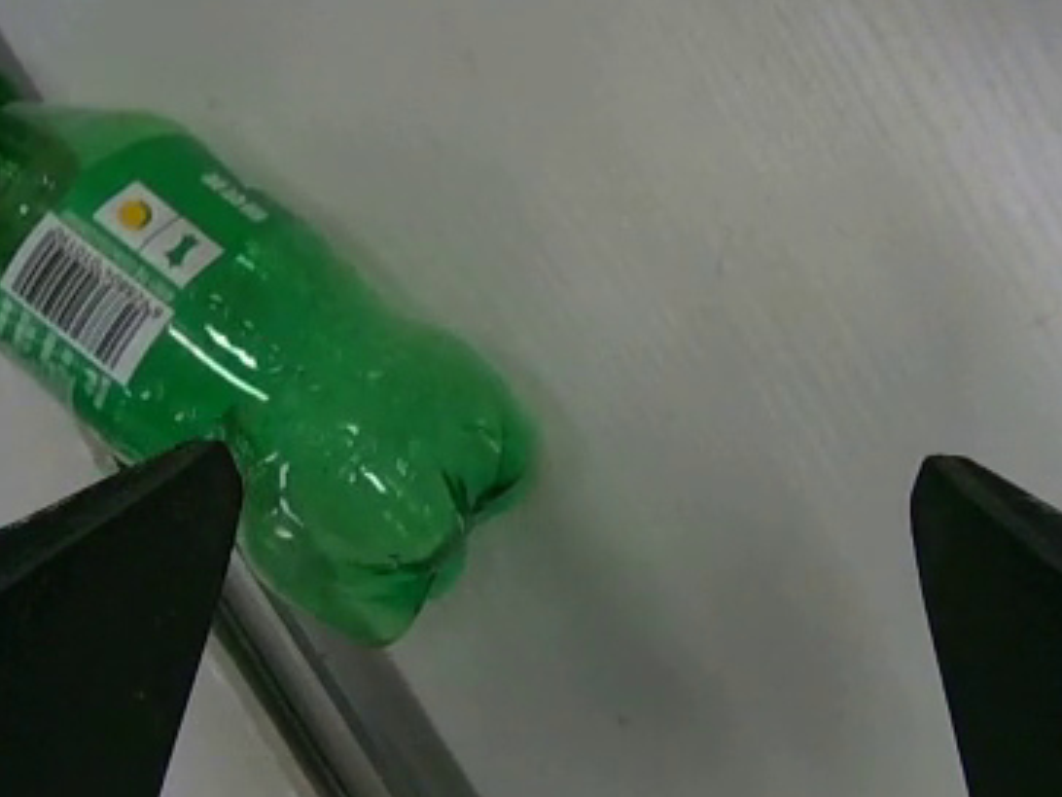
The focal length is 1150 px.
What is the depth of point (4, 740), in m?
0.095
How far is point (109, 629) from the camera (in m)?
0.114
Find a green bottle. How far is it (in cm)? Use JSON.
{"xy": [226, 351], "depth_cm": 20.8}
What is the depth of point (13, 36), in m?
0.275
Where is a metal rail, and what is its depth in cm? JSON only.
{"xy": [313, 716], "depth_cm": 27.5}
